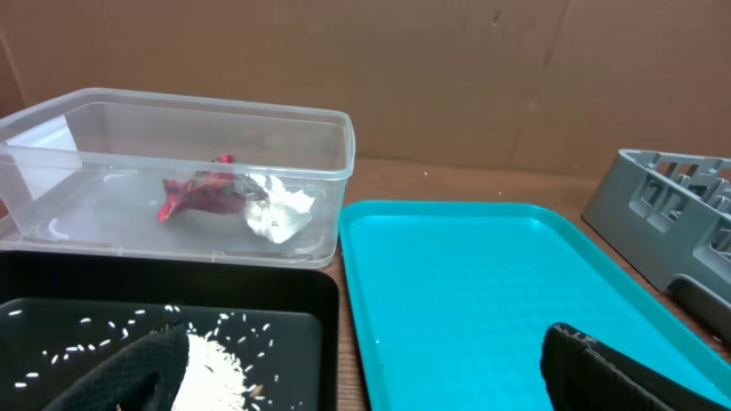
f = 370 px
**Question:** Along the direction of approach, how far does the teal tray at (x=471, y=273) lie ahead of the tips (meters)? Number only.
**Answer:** 0.25

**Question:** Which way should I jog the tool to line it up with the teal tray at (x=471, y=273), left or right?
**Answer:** right

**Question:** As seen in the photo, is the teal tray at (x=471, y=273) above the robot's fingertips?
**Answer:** yes

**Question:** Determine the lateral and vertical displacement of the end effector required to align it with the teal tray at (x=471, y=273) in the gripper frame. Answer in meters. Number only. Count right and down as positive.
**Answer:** 0.11, 0.16

